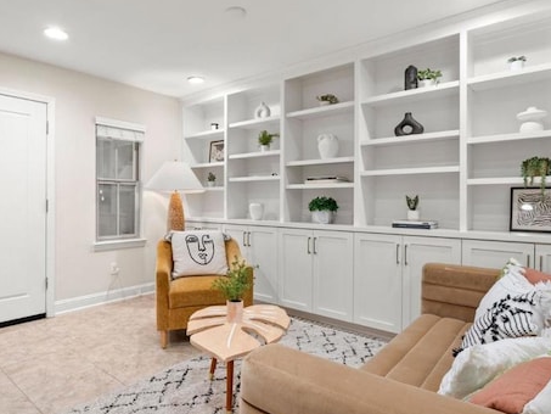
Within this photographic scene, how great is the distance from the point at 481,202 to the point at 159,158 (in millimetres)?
3592

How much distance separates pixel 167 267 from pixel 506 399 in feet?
8.97

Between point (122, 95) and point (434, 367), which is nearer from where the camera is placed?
point (434, 367)

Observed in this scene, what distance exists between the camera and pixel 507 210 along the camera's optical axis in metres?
3.03

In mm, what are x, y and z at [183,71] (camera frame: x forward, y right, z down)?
(4038, -1001, -1458)

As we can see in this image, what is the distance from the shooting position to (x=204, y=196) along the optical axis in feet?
17.3

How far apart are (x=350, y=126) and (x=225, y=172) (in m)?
1.58

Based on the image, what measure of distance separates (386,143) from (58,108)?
3259mm

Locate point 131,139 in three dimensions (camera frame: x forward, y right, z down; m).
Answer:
(4.50, -1.74, -0.82)

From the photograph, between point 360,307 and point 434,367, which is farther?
point 360,307

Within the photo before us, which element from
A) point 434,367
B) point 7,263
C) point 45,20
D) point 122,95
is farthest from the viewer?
point 122,95

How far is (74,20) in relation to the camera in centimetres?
283

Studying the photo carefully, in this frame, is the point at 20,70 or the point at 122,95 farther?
the point at 122,95

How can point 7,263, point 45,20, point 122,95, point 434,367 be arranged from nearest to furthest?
point 434,367, point 45,20, point 7,263, point 122,95

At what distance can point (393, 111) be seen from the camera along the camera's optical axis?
3.62 m

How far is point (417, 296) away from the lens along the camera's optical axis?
309cm

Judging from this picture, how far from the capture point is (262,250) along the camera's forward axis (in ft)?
13.4

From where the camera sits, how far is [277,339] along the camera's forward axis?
215cm

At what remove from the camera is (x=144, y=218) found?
183 inches

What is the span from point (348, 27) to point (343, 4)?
0.39 m

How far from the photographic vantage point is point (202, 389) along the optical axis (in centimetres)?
233

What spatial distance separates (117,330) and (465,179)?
3.16 meters

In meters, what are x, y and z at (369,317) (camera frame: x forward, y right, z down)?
(3.33, 0.79, 0.94)
